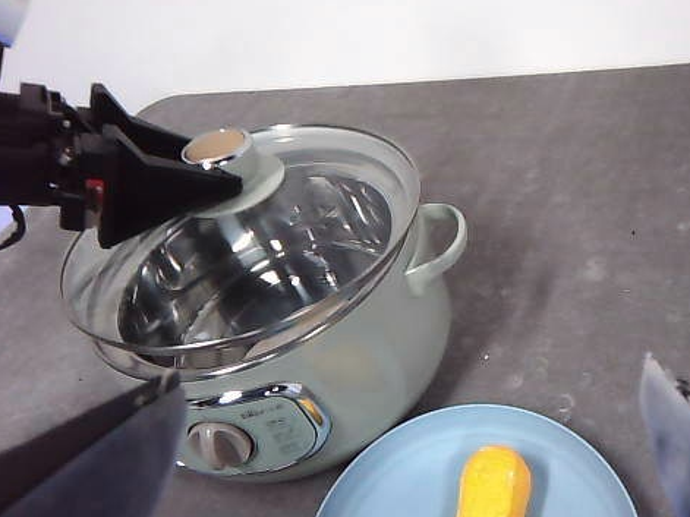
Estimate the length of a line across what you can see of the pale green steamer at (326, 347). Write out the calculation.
Real span ≈ 18.9 cm
Endpoints: (223, 204), (385, 429)
Span in the image = √((385 - 223)² + (429 - 204)²) = 277 px
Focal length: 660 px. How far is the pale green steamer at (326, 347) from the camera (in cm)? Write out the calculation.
Depth = focal length × real span / span in the image = 660 × 18.9 / 277 = 45.0 cm
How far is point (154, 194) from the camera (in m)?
0.411
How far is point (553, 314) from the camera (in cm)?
52.9
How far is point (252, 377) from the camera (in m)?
0.383
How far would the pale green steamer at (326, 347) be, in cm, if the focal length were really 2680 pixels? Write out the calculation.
Depth = focal length × real span / span in the image = 2680 × 18.9 / 277 = 182.9 cm
